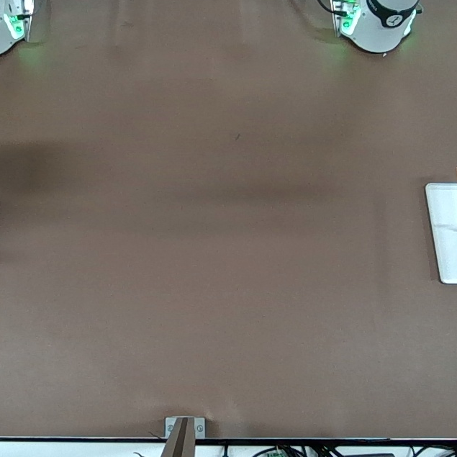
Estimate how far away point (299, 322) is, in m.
1.036
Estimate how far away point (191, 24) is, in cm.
131.7
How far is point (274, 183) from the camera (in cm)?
115.7
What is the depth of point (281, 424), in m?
0.966
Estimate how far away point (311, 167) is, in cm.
117.2
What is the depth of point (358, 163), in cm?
116.6
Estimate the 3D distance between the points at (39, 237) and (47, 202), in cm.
9.1
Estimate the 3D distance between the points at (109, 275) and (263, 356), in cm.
38.9
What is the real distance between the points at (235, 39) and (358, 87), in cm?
35.3
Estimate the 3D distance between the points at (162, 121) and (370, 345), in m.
0.723
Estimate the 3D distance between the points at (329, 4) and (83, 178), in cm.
84.3
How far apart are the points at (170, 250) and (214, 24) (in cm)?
65.8
